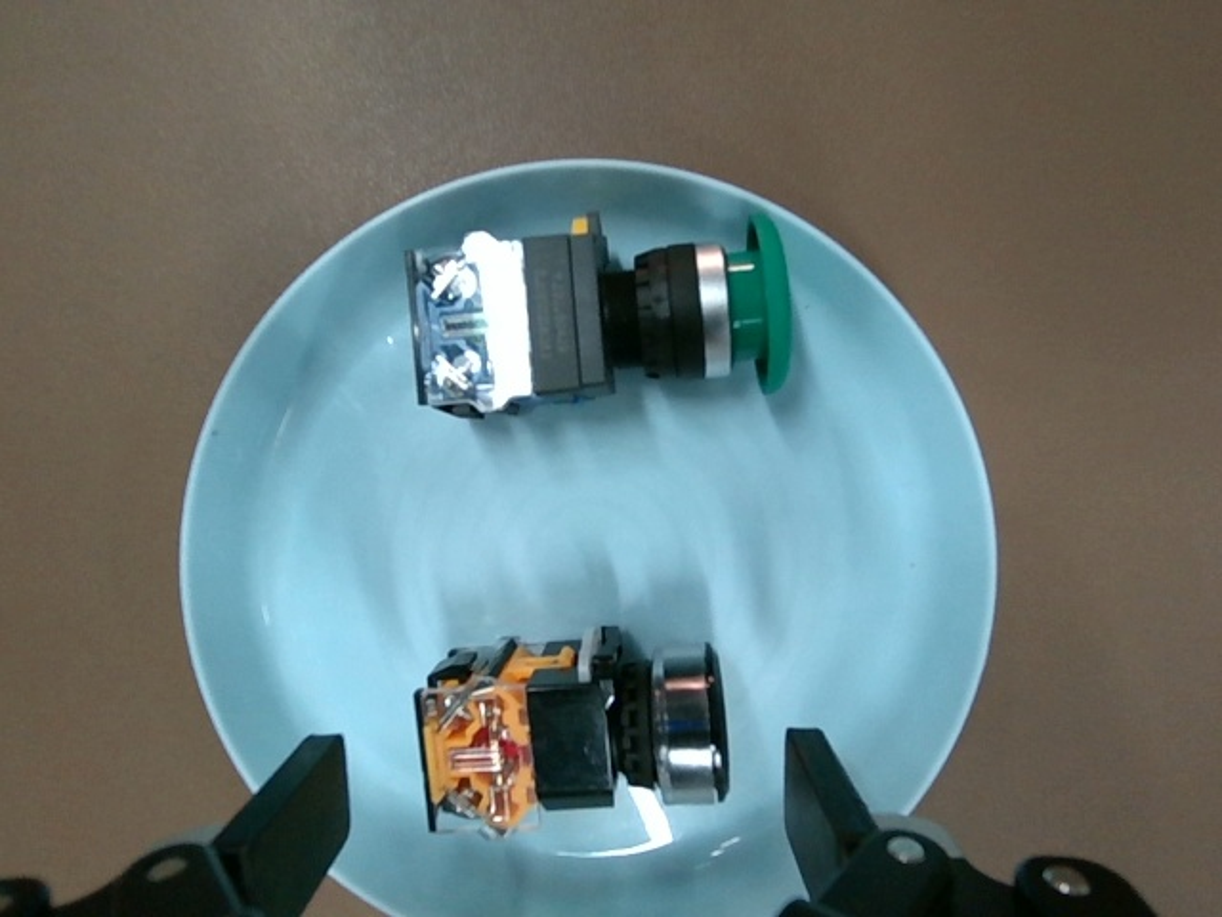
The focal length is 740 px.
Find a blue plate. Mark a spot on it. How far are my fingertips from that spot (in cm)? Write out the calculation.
Where the fingertips would meet: pixel (570, 746), depth ≈ 16.4 cm
Blue plate: pixel (804, 530), depth ≈ 18.1 cm
Ahead = object depth − fingertip depth = 18.1 − 16.4 = 1.7 cm
Right of the fingertips ≈ 5.6 cm
Down from the fingertips ≈ -4.7 cm
Straight-line distance = √(ahead² + right² + down²) = √(1.7² + 5.6² + (-4.7)²) = 7.5 cm
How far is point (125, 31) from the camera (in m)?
0.18
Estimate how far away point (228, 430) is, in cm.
16.8
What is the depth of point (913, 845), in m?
0.10
